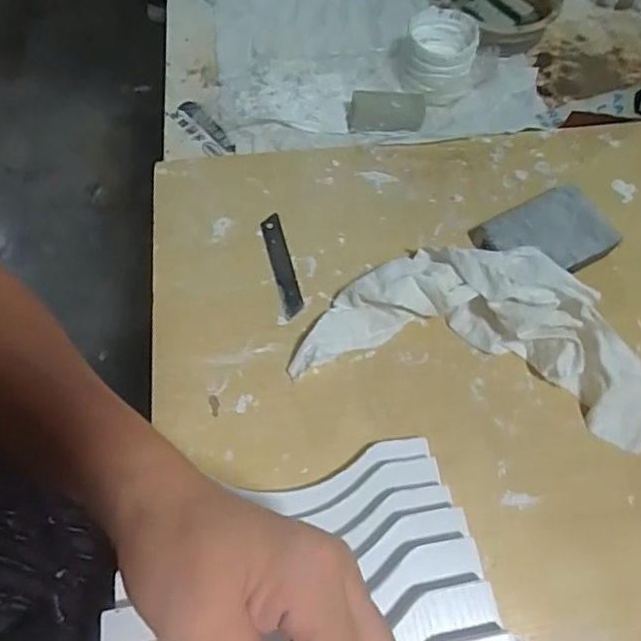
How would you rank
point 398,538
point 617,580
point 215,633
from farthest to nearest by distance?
point 617,580
point 398,538
point 215,633

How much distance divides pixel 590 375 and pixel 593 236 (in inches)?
4.79

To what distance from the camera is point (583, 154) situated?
1.691ft

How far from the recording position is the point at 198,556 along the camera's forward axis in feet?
0.627

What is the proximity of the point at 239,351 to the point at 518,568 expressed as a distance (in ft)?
0.807

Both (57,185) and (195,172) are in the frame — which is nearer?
(195,172)

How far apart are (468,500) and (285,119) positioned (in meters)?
0.382

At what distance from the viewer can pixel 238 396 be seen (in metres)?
0.411

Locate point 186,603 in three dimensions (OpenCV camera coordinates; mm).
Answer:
(-44, 92, 184)

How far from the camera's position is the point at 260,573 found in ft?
0.621

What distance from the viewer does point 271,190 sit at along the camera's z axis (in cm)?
49.6

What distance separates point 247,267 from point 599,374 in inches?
11.10

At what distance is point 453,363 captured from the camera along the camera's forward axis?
0.421 meters

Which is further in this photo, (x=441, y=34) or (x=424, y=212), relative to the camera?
(x=441, y=34)

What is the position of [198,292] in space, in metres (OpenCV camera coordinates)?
(-0.097, -0.023, 0.452)

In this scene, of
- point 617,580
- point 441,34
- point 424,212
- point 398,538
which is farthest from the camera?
point 441,34

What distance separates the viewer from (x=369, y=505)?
33.8 centimetres

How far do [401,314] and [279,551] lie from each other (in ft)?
0.818

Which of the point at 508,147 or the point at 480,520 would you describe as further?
the point at 508,147

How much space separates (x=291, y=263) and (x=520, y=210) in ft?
0.647

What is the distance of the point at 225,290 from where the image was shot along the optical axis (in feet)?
1.491

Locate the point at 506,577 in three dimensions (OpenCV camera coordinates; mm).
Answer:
(121, 167, 354)

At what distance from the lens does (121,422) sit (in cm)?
24.7
